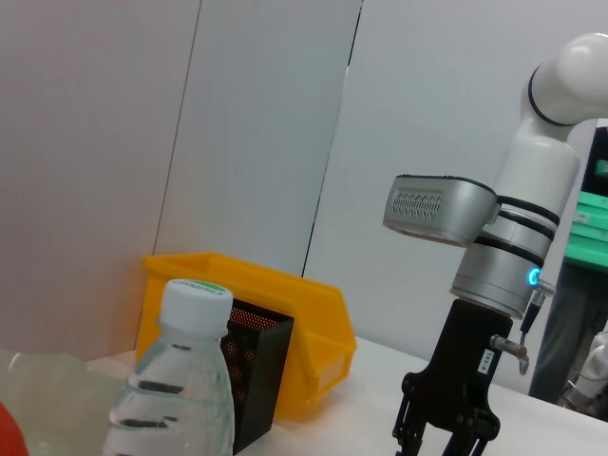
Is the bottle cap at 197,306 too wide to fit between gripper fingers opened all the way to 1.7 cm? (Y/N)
Y

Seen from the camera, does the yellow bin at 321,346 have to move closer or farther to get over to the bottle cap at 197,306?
closer

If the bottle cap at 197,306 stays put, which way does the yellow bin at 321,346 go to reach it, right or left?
left

